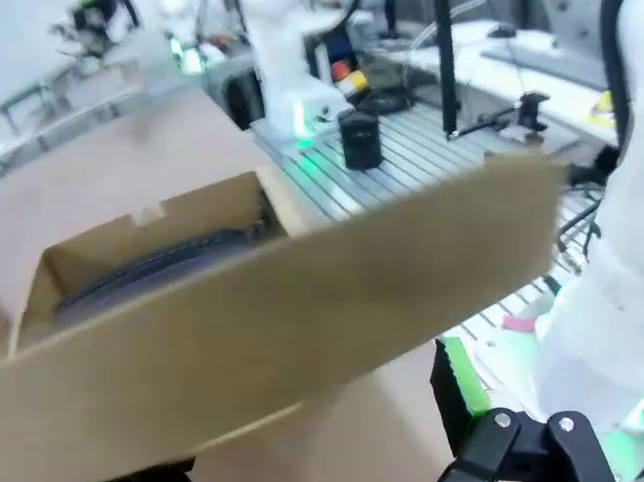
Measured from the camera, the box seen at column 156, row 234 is 352 mm away.
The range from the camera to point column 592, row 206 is 560 mm.
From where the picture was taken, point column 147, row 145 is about 694 mm away.
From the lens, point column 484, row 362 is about 406 mm away.
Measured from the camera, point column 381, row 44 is 1118 mm away.
